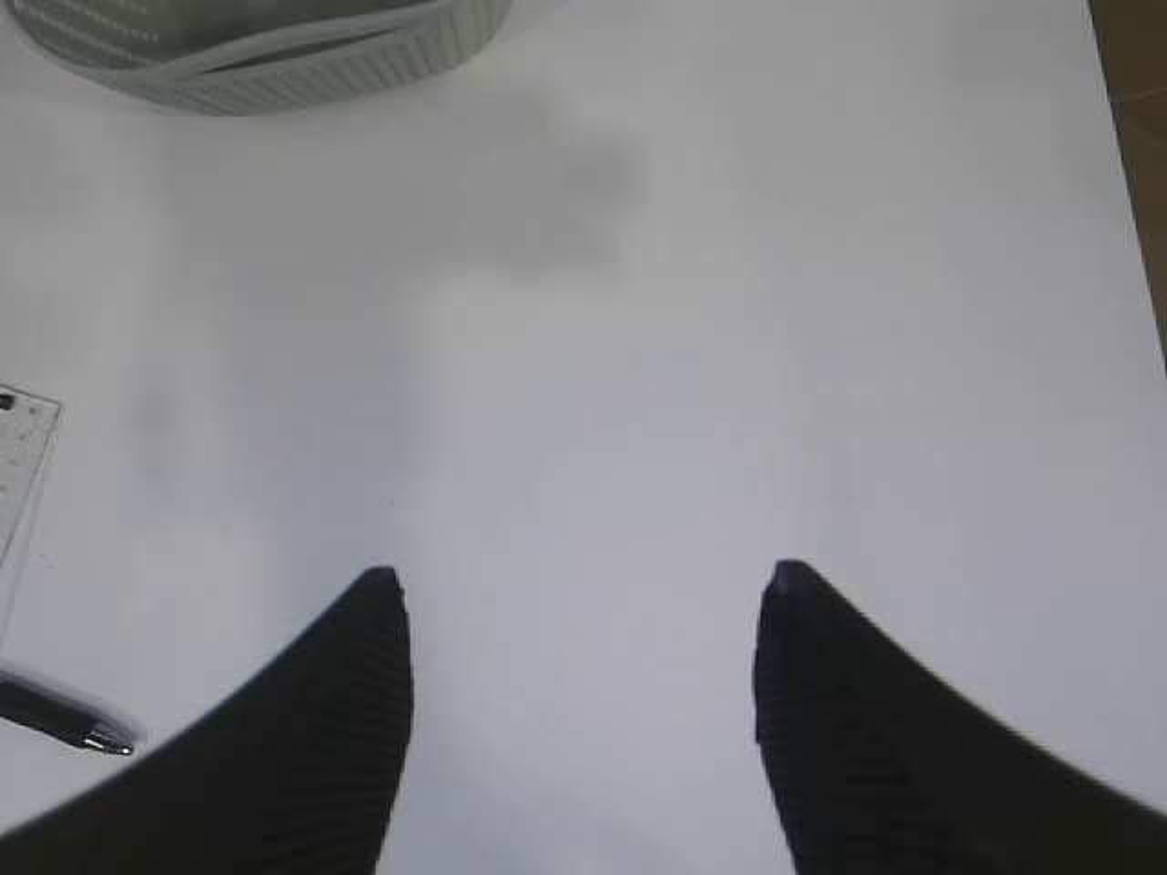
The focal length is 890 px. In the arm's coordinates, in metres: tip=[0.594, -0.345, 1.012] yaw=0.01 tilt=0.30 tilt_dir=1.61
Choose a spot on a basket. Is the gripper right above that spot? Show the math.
Basket: at (274, 44)
Going straight down, the gripper lands at: (571, 396)
Offset right in the image: about -0.076 m
Offset up in the image: about 0.103 m
Image right, in the arm's axes = (cos(yaw), sin(yaw)) = (cos(0.01), sin(0.01)) = (1.000, 0.010)
Image up, in the arm's axes = (-sin(yaw), cos(yaw)) = (-0.010, 1.000)
Move = offset right * image right + offset up * image up = -0.076 * (1.000, 0.010) + 0.103 * (-0.010, 1.000) = (-0.077, 0.102) m
Goal = tip + move = (0.594, -0.345) + (-0.077, 0.102) = (0.517, -0.243) m
Length of the move = sqrt((-0.077)^2 + 0.102^2) = 0.128 m
Lined up (within 0.02 m)? 0.128 >= 0.02, so no
